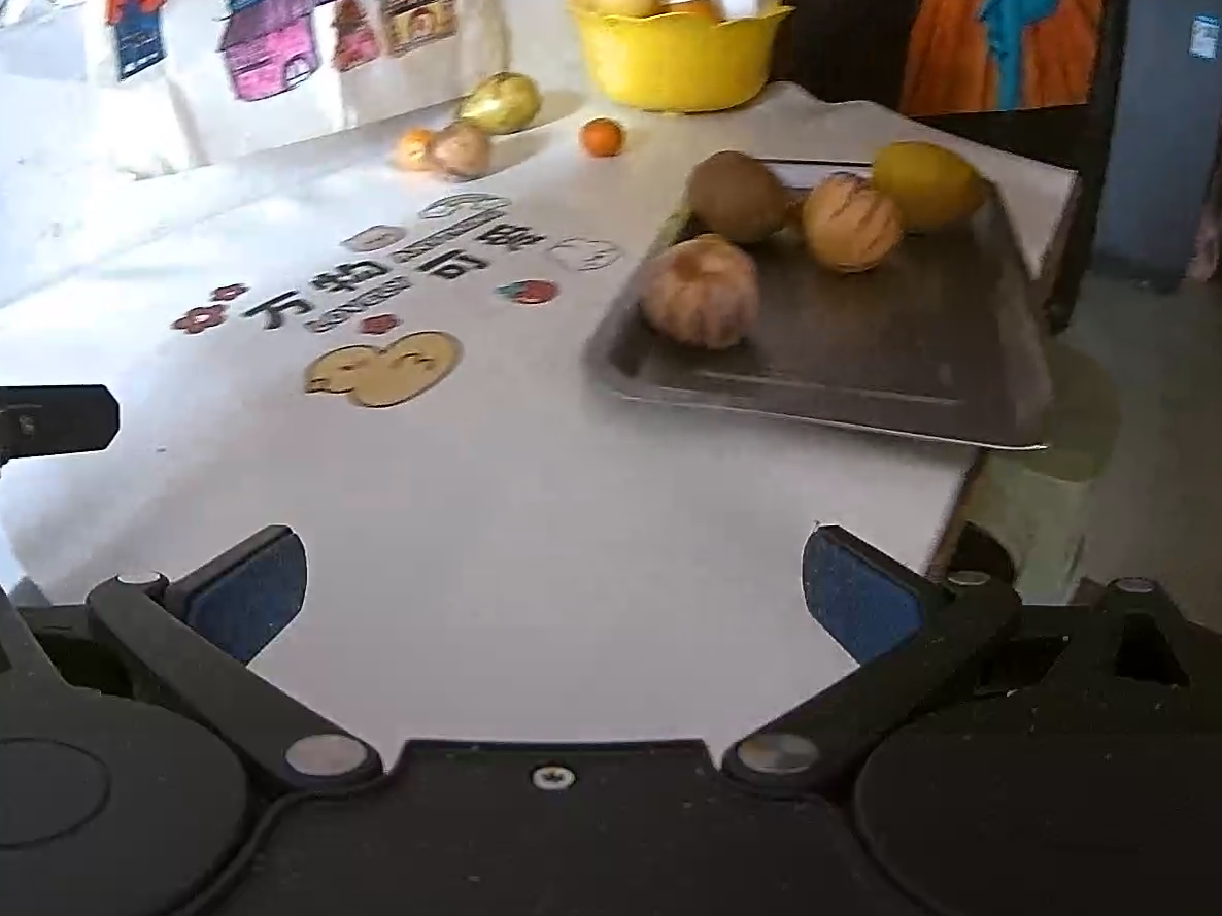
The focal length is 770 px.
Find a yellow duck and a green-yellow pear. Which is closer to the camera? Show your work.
Yellow duck: pixel (386, 367), depth ≈ 34.1 cm
Green-yellow pear: pixel (502, 102), depth ≈ 62.1 cm
Depths: 34.1 < 62.1
Answer: yellow duck
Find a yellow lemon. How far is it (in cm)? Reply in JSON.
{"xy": [927, 187], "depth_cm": 39.5}
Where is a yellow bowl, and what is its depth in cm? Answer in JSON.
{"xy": [675, 56], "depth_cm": 61.1}
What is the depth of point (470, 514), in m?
0.26
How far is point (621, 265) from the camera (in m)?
0.42
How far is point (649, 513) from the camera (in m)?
0.26
